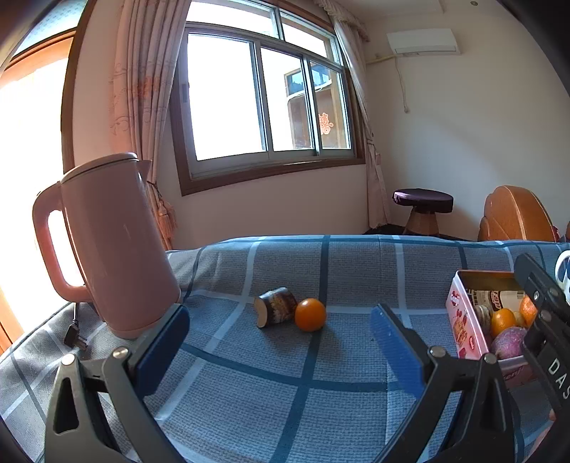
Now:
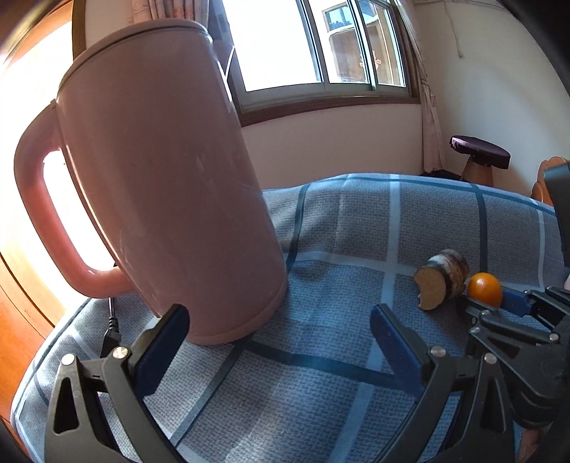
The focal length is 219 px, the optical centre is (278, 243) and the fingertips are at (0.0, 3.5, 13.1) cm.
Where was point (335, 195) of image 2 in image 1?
[216, 253]
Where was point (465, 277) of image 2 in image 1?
[291, 305]
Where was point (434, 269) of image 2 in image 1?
[262, 300]
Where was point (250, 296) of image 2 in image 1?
[151, 308]
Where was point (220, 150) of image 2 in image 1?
[139, 230]
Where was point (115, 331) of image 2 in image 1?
[76, 327]
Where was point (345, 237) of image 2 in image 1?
[217, 280]
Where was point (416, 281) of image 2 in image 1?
[255, 307]
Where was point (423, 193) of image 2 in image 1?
[274, 248]
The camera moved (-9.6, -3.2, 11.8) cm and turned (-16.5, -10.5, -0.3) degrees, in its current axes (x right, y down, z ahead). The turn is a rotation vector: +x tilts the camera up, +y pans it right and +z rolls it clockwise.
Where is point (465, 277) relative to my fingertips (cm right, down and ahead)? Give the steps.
Match in image 1: (291, 305)
Lens distortion: too large to triangulate
Estimated depth ≈ 12.2 cm
Right of the camera ≈ 14.5 cm
Down from the camera ≈ 2.7 cm
From the fingertips = (right, down, depth) − fingertips = (14.5, 2.7, 12.2) − (0.0, 3.5, 13.1) = (14.5, -0.8, -0.9) cm
Is that point where the fingertips would close? no
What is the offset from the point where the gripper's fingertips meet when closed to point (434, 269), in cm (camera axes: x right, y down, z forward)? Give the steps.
Match in image 1: (262, 300)
Lens distortion: too large to triangulate
Estimated depth ≈ 13.3 cm
Right of the camera ≈ 11.7 cm
Down from the camera ≈ 2.0 cm
From the fingertips = (right, down, depth) − fingertips = (11.7, 2.0, 13.3) − (0.0, 3.5, 13.1) = (11.7, -1.5, 0.2) cm
Is that point where the fingertips would close? no
